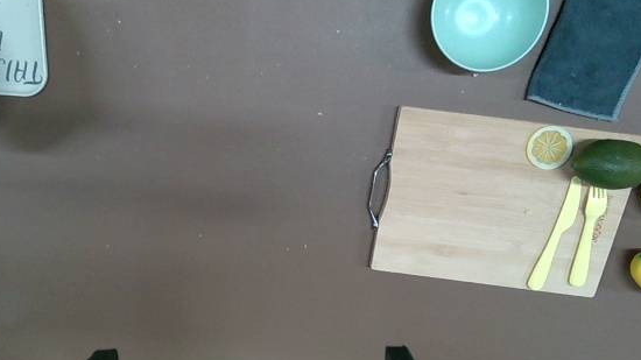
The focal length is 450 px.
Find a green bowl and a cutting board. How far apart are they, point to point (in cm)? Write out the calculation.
Green bowl: pixel (492, 2), depth ≈ 55.4 cm
Cutting board: pixel (469, 214), depth ≈ 63.0 cm
Difference in the image plane ≈ 26.7 cm
Depth difference = 63.0 - 55.4 = 7.6 cm
Distance = √(difference in the image plane² + depth difference²) = √(26.7² + 7.6²) = 27.8 cm
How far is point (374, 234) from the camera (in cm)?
65.4
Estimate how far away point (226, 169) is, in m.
0.64
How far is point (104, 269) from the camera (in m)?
0.70
